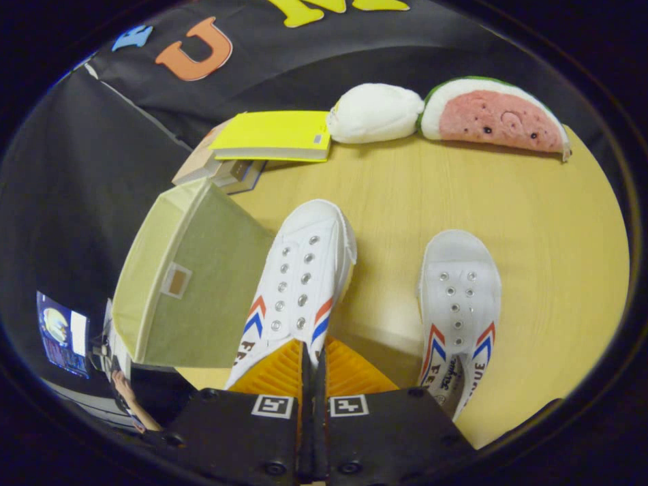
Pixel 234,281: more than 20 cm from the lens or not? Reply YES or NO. YES
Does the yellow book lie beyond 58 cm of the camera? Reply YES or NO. NO
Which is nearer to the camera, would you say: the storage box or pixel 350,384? pixel 350,384
